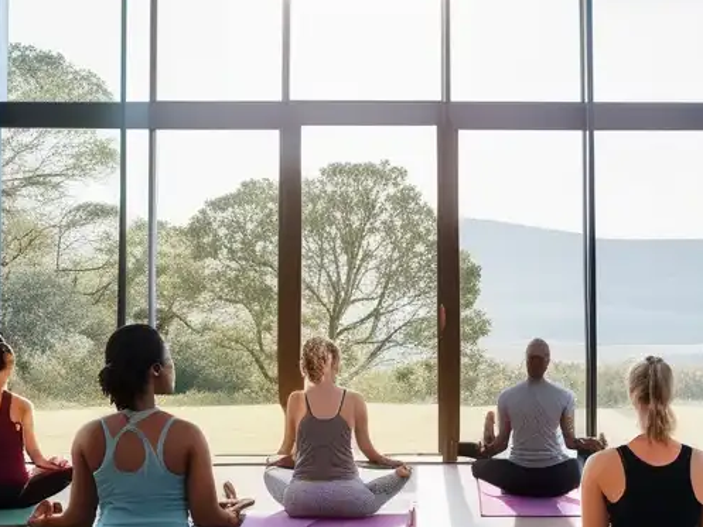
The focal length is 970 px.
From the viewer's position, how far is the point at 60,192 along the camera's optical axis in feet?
26.6

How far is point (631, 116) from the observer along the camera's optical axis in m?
7.71

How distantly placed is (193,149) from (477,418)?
123 inches

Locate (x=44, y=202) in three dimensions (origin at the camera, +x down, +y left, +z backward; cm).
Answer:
(-46, 239, -811)

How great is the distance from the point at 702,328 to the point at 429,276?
224 centimetres

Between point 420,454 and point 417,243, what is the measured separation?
169 centimetres

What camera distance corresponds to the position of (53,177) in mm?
8129

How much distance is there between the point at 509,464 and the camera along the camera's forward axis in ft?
18.5

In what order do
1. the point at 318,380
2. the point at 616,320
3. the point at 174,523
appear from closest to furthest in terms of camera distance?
the point at 174,523, the point at 318,380, the point at 616,320

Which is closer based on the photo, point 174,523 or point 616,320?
point 174,523

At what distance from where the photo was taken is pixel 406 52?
8.07 m

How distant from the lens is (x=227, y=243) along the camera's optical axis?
8009 millimetres

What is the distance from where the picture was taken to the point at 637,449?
2597mm

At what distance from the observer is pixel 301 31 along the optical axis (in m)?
8.16

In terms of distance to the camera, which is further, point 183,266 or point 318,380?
point 183,266

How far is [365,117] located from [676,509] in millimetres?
5814

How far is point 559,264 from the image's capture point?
767 cm

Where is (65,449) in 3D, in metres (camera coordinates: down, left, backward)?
(1.47, 2.21, -7.83)

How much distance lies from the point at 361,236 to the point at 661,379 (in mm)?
5385

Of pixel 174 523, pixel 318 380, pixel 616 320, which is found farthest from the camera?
pixel 616 320

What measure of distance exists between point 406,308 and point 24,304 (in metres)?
2.98

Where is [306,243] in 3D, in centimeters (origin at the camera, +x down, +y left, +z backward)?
(-15, 35, -798)
